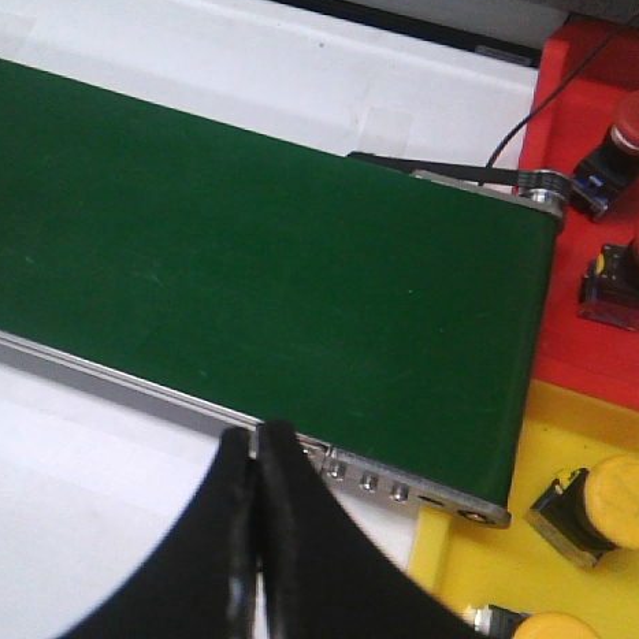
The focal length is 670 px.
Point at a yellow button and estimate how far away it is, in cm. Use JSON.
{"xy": [631, 501], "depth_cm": 27.9}
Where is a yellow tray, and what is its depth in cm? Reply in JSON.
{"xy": [634, 597], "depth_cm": 33.0}
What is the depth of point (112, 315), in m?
0.32
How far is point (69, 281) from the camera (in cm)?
32.5
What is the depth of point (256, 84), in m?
0.46
